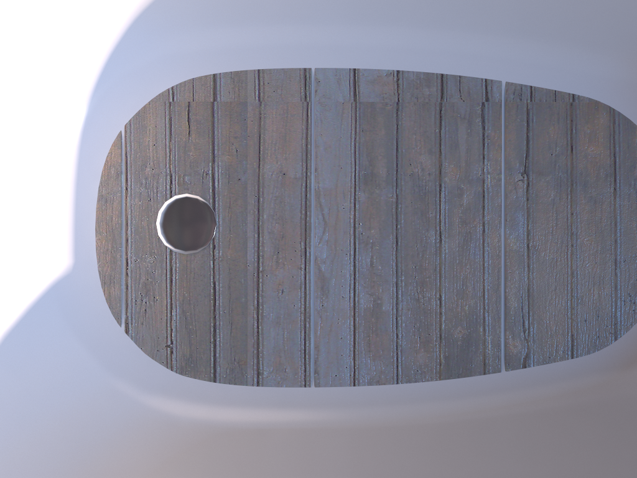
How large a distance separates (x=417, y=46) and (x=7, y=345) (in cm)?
96

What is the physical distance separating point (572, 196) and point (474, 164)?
211mm

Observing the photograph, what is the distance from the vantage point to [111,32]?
3.37ft

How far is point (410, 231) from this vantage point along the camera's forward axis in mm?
1130

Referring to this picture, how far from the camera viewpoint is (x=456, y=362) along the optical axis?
3.71ft

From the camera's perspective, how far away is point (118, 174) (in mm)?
1130

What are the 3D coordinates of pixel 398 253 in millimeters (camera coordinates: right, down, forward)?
(164, 29, 1131)

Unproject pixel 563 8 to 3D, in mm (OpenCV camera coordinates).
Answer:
(446, -419, 1002)

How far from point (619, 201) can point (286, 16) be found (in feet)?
2.52

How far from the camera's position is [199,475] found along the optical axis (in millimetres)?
967

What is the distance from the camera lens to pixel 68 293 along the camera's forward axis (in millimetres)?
1103

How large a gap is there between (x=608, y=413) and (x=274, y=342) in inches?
25.8

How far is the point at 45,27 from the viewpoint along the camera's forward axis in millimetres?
957

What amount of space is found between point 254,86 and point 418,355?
2.12ft

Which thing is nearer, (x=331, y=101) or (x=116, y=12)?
(x=116, y=12)

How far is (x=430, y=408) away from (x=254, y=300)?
417mm

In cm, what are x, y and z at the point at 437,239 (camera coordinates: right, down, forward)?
(24, 0, 113)

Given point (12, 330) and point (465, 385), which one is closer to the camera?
point (12, 330)

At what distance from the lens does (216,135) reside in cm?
113

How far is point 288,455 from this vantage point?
1.02m
